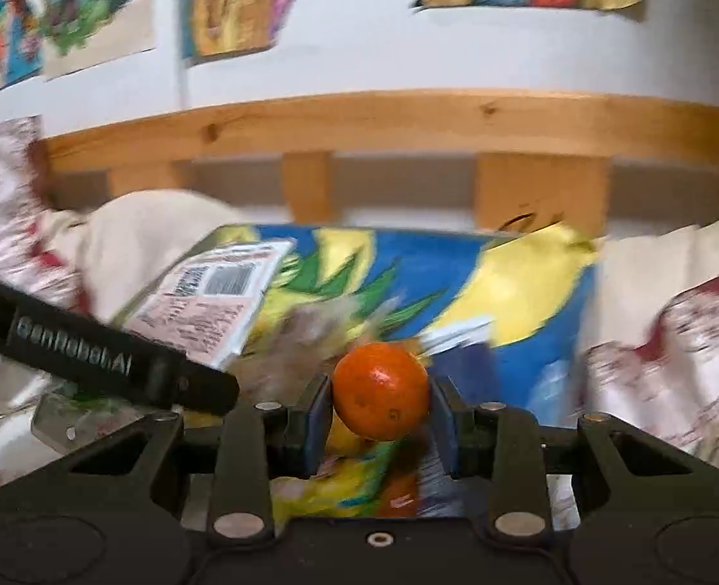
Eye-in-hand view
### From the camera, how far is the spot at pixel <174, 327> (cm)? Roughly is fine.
Maybe 23 centimetres.

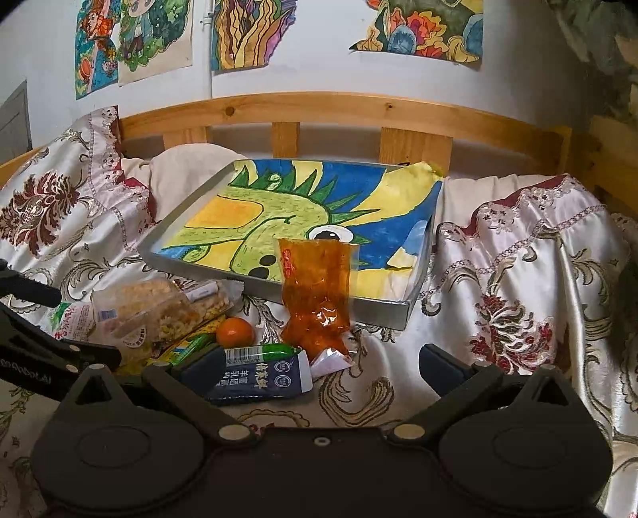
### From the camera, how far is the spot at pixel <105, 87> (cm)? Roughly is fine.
Maybe 53 centimetres.

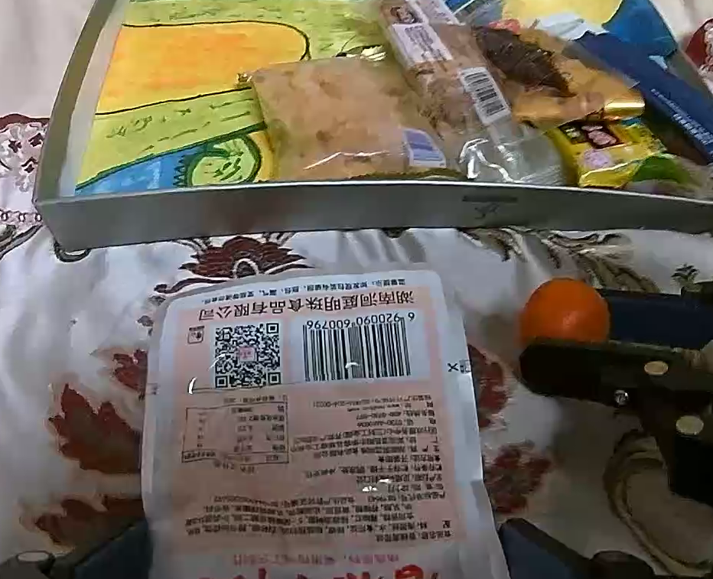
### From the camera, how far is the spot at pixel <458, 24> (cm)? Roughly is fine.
Maybe 27 centimetres.

